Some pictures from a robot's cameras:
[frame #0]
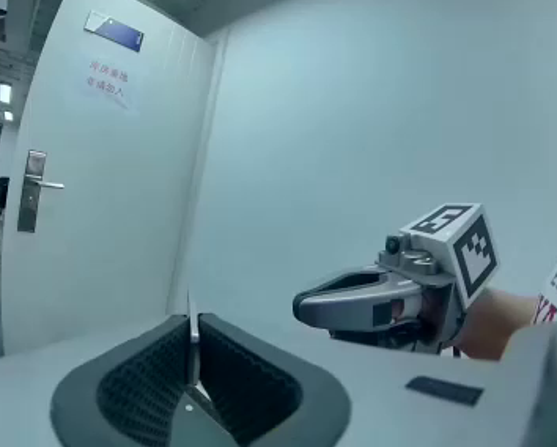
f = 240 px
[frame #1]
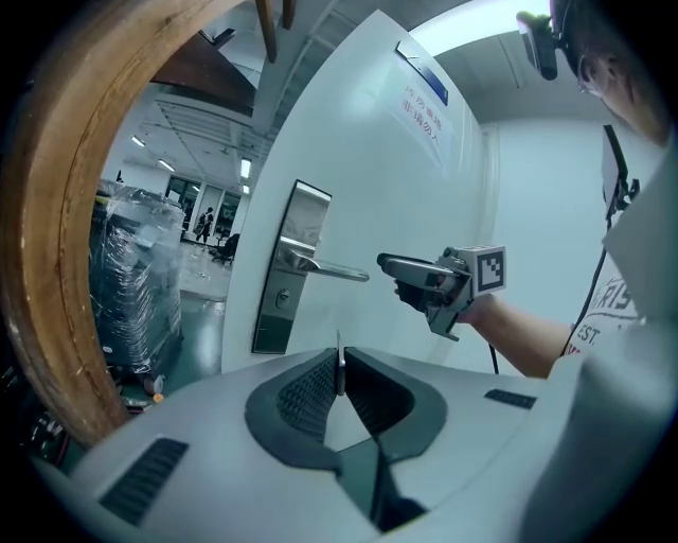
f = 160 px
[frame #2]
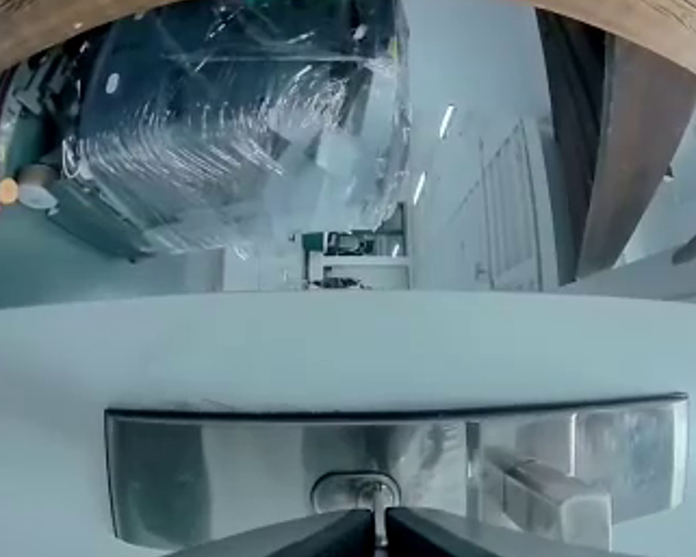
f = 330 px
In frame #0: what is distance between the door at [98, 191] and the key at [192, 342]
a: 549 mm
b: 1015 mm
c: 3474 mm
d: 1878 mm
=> b
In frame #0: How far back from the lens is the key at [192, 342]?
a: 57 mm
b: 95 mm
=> b
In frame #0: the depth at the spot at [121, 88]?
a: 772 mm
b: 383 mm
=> a
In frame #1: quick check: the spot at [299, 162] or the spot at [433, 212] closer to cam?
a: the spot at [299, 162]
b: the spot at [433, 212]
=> a
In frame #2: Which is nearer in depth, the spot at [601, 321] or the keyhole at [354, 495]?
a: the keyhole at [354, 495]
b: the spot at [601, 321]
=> a
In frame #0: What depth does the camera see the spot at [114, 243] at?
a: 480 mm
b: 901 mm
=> b
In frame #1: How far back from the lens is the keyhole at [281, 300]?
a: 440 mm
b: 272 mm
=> b
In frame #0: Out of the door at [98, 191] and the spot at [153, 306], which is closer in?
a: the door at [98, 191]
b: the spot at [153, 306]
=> a
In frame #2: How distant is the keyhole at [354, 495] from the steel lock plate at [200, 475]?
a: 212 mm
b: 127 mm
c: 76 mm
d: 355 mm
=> c
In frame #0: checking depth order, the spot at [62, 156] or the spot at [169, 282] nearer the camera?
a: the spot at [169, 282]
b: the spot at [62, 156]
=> b
